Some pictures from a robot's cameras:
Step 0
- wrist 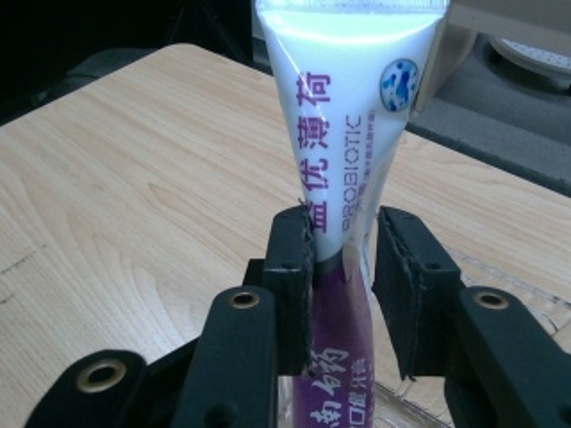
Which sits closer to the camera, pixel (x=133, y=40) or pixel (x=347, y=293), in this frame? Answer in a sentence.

Pixel (x=347, y=293) sits closer.

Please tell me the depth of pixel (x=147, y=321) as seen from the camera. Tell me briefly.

Roughly 23.2 cm from the viewpoint.

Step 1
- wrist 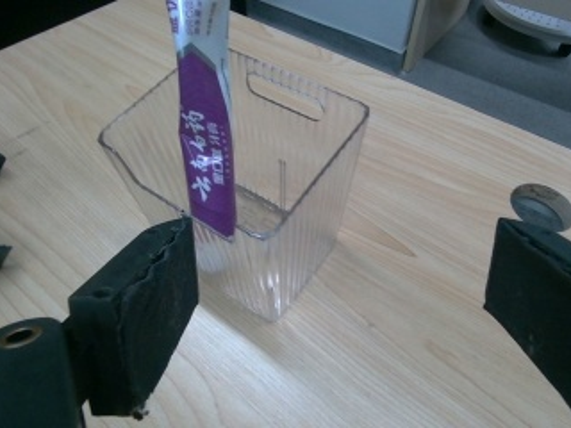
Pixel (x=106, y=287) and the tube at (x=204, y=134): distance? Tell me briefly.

Best guess: 16.4 cm.

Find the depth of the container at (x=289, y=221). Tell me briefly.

About 16.9 cm from the camera.

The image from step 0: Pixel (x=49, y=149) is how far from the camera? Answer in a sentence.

I'd estimate 33.4 cm.

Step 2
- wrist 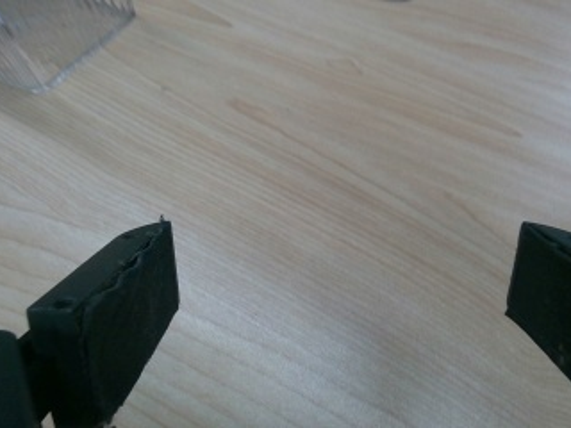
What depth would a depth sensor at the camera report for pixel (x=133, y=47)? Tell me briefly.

Approximately 22.2 cm.

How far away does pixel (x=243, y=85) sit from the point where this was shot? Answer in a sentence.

It's 21.0 cm away.

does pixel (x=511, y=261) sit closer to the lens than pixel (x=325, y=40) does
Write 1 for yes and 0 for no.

1

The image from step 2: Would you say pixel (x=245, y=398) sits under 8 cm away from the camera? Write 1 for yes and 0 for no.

0

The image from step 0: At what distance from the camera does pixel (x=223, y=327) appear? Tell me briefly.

Depth: 6.4 cm.

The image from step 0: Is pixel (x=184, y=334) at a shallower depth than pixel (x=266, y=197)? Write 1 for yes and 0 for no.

1

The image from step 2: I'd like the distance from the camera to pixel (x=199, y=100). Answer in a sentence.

Its depth is about 20.3 cm.

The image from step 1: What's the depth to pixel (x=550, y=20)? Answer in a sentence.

It's about 139.7 cm away.

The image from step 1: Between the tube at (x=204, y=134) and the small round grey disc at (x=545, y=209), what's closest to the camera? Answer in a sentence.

The tube is closest.

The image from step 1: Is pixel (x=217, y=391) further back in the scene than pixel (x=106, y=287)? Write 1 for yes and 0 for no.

1

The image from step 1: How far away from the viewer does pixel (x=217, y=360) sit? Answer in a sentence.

It's roughly 23.4 cm from the lens.

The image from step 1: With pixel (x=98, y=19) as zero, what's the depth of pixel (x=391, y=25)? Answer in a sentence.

It's 84.7 cm farther away.

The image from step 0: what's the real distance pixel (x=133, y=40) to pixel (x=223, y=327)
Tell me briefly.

Roughly 170.2 cm.

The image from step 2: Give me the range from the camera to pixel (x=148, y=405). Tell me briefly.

Looks like 13.2 cm.

